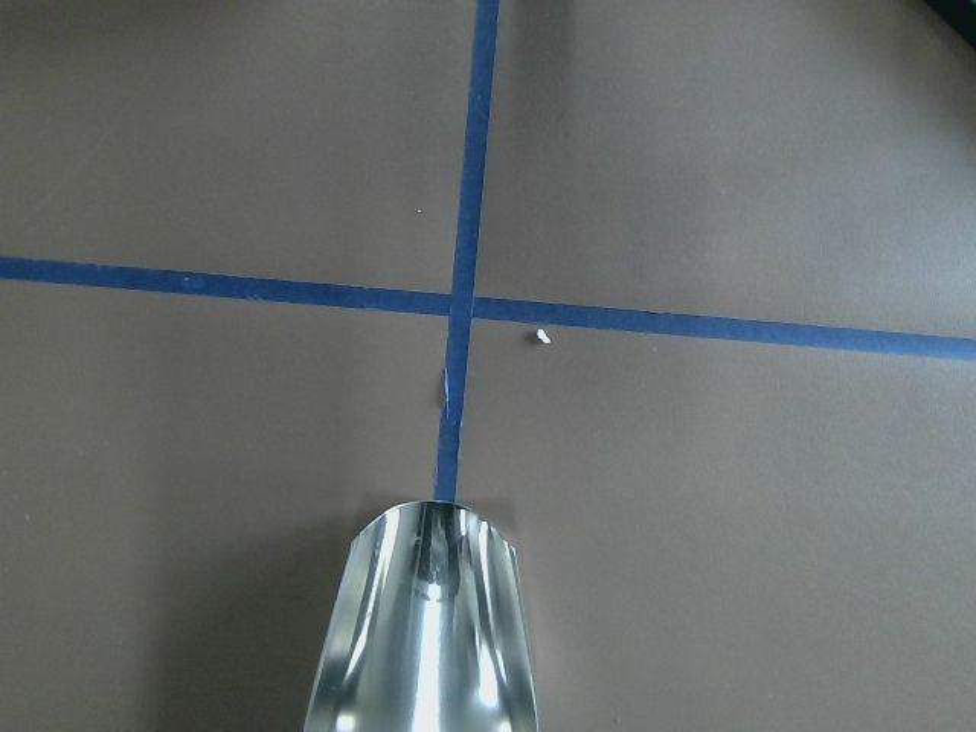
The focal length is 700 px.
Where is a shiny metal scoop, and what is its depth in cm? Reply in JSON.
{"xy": [424, 654], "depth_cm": 29.7}
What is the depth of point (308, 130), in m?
0.315
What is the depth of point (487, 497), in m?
0.321
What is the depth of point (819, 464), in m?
0.328
